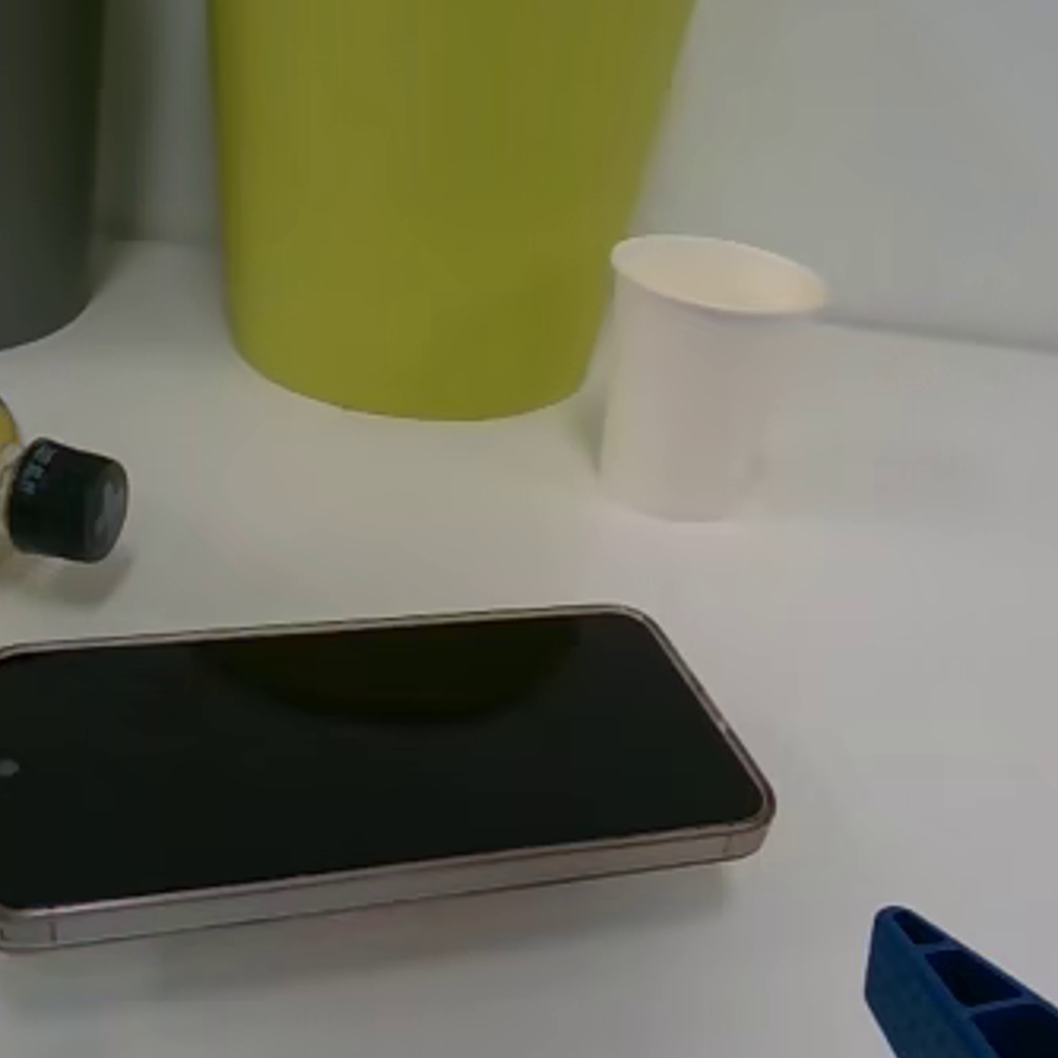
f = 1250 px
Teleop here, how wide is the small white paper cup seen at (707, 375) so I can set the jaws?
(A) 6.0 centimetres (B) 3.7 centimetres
(A)
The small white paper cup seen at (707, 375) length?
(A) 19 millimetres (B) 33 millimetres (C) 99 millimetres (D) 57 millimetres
(C)
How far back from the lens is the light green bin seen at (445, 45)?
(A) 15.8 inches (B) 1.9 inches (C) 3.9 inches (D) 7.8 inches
(A)
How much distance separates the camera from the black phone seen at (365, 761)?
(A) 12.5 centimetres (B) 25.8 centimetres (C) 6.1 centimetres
(B)
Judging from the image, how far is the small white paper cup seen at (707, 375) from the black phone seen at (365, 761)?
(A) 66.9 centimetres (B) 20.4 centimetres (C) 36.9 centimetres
(B)
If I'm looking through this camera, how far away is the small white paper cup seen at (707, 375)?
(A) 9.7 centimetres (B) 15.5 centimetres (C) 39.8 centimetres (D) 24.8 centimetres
(C)
